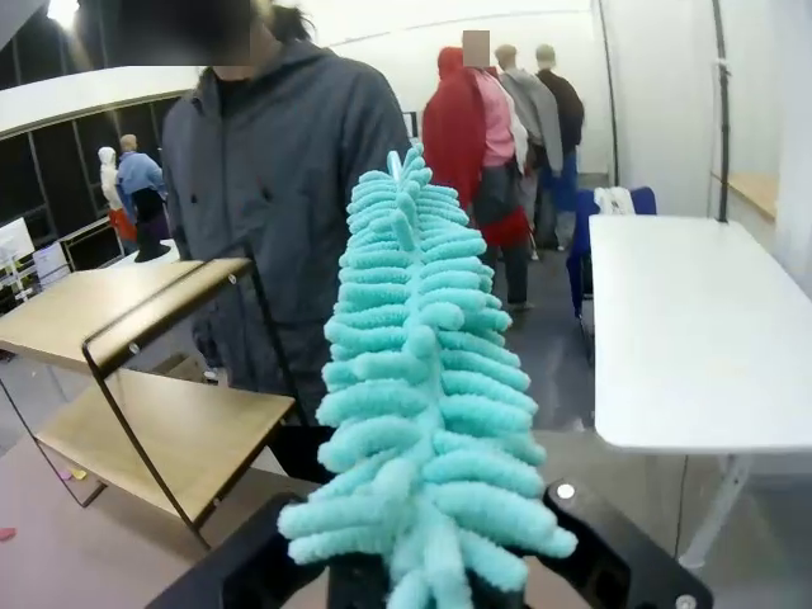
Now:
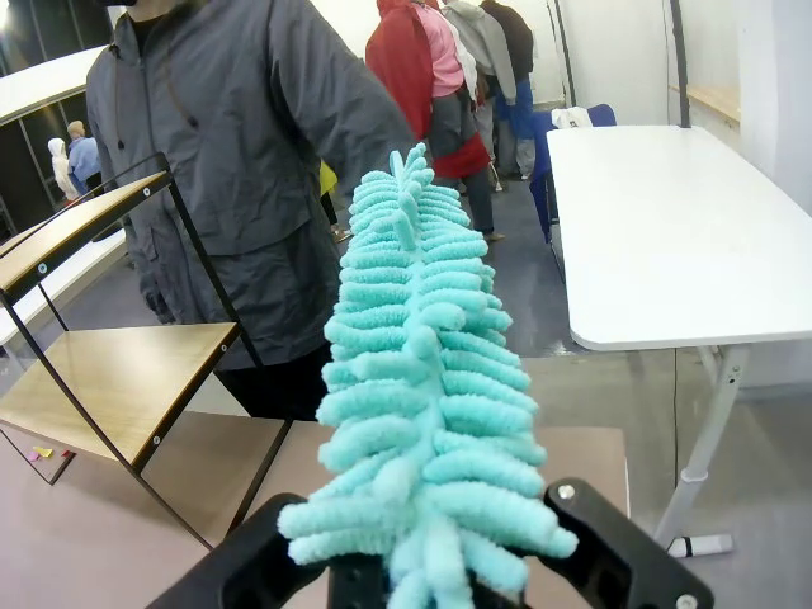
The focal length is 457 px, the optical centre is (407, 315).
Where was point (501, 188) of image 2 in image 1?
[537, 257]
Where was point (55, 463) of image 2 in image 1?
[88, 487]
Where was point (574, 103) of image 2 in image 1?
[617, 181]
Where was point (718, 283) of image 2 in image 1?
[735, 395]
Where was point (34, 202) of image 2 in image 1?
[78, 206]
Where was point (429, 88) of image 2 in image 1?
[480, 156]
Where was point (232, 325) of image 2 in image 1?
[291, 401]
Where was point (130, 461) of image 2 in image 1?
[191, 518]
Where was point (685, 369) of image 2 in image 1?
[697, 457]
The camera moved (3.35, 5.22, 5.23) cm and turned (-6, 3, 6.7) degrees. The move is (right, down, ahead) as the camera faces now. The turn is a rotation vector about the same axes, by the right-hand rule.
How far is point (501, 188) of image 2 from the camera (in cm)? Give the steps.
Same point in image 1: (537, 257)
Lens distortion: small
With the camera's turn undone = (537, 257) rotated by (6, -3, -6.7) degrees = (503, 195)
Shift in y = 195 - 188 = 7 px, too small to triangulate
Depth ~ 322.3 cm
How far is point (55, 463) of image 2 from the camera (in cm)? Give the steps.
Same point in image 1: (88, 487)
Lens distortion: too large to triangulate
Depth ~ 58.1 cm
